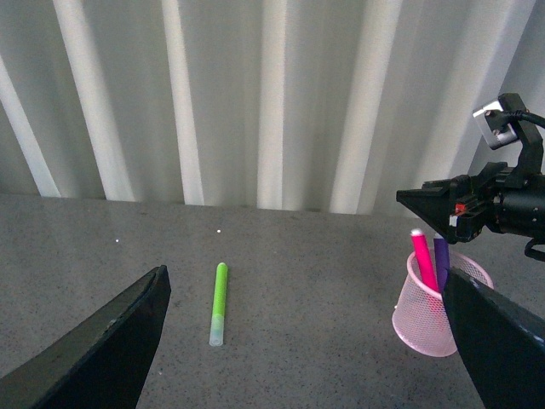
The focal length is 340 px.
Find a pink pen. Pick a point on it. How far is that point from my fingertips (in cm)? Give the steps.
Where the fingertips would meet: at (302, 280), depth ≈ 10.2 cm
Pink pen: at (417, 234), depth ≈ 36.6 cm
Ahead = object depth - fingertip depth = 36.6 - 10.2 = 26.4 cm
Right of the fingertips ≈ 14.8 cm
Down from the fingertips ≈ 0.6 cm
Distance = √(ahead² + right² + down²) = √(26.4² + 14.8² + 0.6²) = 30.3 cm
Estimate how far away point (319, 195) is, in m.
0.698
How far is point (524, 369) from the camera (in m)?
0.072
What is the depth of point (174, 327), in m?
0.416
